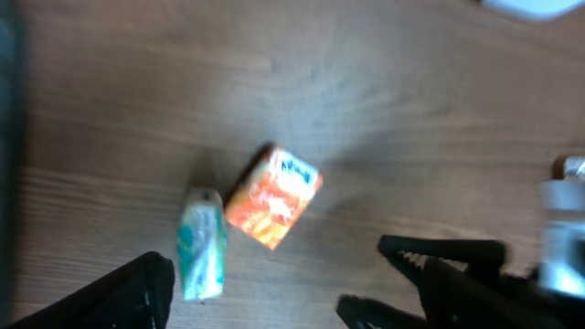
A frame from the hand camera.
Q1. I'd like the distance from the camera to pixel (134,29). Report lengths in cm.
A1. 22.8 centimeters.

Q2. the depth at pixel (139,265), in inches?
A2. 3.2 inches.

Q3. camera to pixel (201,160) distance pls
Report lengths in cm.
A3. 25.4 centimeters.

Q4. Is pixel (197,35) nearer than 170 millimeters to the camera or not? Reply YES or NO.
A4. NO.

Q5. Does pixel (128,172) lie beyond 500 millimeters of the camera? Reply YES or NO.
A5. NO.

